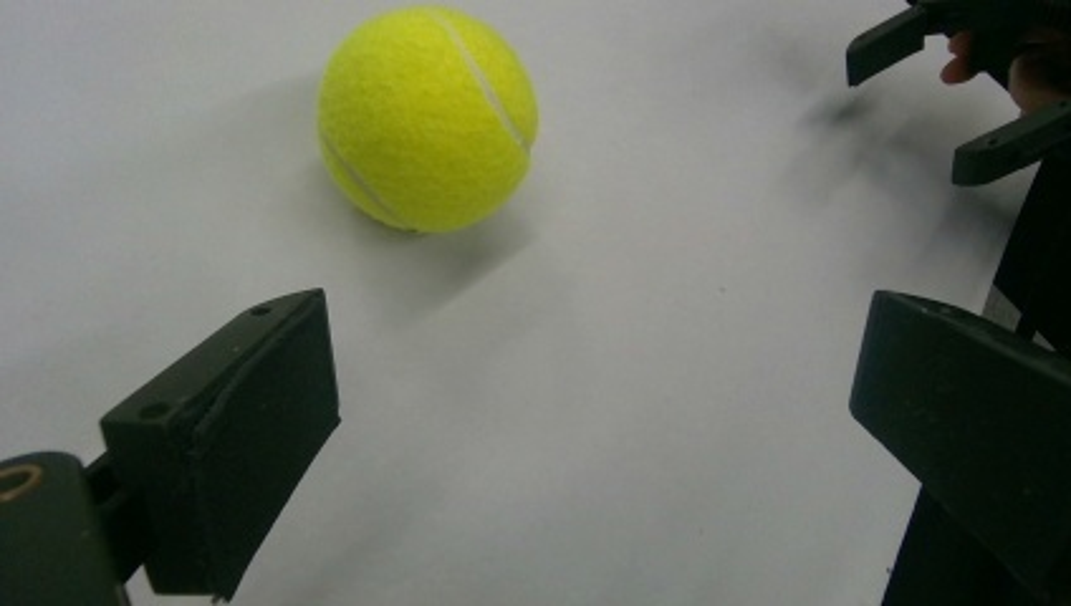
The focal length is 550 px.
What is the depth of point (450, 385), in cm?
17.4
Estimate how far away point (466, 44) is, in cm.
14.6
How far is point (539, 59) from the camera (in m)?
0.250
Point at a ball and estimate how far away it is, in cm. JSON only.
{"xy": [425, 112], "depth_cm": 14.0}
